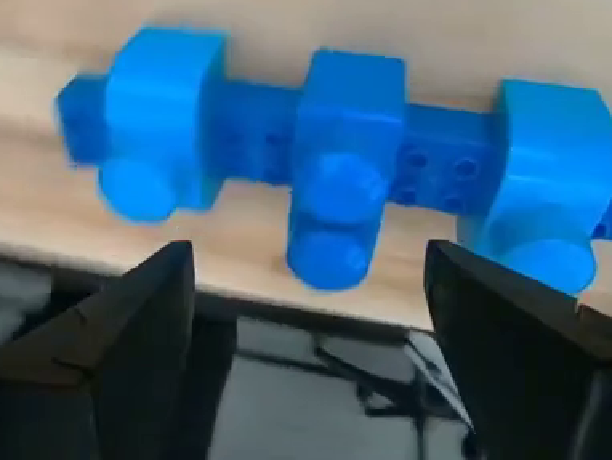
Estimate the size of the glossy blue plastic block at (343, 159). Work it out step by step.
True size ≈ 7.2 cm
Endpoints: (326, 290), (358, 55)
Size in pixels = √((358 - 326)² + (290 - 55)²) = 237 px
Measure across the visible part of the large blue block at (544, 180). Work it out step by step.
True size ≈ 3.2 cm
Endpoints: (498, 166), (610, 201)
Size in pixels = √((610 - 498)² + (201 - 166)²) = 117 px
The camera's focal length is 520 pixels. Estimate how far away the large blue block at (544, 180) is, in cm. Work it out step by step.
Distance = focal length × true size / size in pixels = 520 × 3.2 / 117 = 14.2 cm
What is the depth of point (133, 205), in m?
0.173
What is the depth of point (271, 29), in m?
0.176
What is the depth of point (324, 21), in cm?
17.1
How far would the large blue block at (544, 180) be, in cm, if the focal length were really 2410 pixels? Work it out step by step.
Distance = focal length × true size / size in pixels = 2410 × 3.2 / 117 = 65.9 cm
